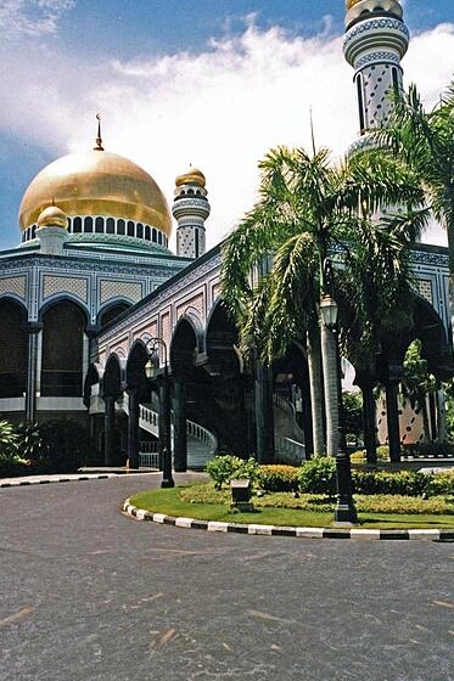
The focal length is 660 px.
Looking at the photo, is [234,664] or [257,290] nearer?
[234,664]

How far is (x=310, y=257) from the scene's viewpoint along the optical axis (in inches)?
678

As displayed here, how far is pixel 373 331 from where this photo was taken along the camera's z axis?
58.2ft

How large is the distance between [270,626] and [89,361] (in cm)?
3906

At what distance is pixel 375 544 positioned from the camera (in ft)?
33.2

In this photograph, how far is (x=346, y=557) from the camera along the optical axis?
8.84 metres

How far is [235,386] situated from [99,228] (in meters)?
22.4

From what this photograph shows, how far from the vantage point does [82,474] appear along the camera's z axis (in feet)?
103

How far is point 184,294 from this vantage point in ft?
93.7

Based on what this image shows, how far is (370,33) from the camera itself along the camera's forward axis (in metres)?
37.4

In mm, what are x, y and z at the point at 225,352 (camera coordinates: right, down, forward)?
(-50, 465, 26567)

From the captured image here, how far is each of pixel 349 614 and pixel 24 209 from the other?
52.5 meters

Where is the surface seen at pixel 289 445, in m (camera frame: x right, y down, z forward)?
(3.01, 5.11, 32.05)

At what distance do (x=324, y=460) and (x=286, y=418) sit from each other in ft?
67.2

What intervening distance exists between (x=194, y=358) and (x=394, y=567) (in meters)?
22.7

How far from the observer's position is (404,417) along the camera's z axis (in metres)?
57.5

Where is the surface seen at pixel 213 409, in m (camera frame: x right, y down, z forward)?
(-0.75, 3.87, 37.09)

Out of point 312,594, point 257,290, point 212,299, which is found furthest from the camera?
point 212,299

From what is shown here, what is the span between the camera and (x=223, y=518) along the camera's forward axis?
12799 mm

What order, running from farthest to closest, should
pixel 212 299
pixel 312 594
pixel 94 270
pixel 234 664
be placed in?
pixel 94 270 → pixel 212 299 → pixel 312 594 → pixel 234 664

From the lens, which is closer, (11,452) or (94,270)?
(11,452)

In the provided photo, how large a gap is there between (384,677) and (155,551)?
5.68m

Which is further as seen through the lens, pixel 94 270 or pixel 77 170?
pixel 77 170
